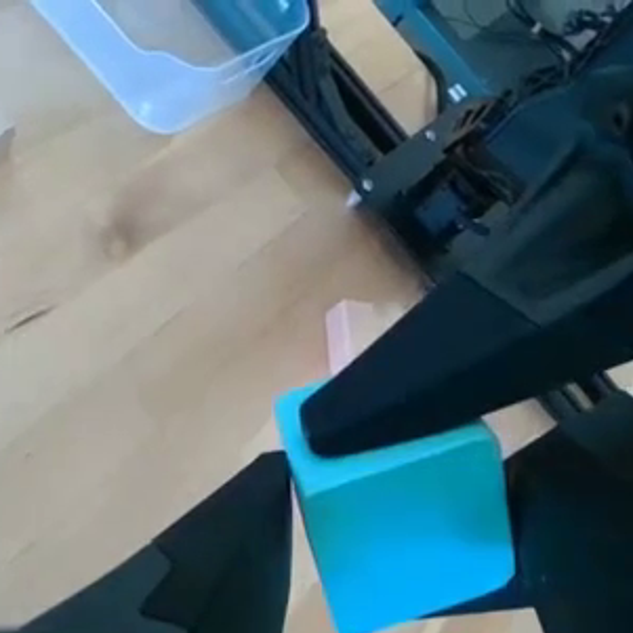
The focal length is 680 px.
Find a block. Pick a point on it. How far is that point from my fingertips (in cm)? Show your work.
Where the fingertips would meet: pixel (404, 494), depth ~ 10.9 cm
Block: pixel (400, 524), depth ~ 10.4 cm
Forward = object depth - fingertip depth = 10.4 - 10.9 = -0.5 cm
Right of the fingertips ~ -0.1 cm
Down from the fingertips ~ 0.4 cm
Total distance = sqrt(forward**2 + right**2 + down**2) = sqrt((-0.5)**2 + (-0.1)**2 + 0.4**2) = 0.6 cm
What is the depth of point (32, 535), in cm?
36.8
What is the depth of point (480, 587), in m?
0.111
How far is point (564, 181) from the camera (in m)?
0.122
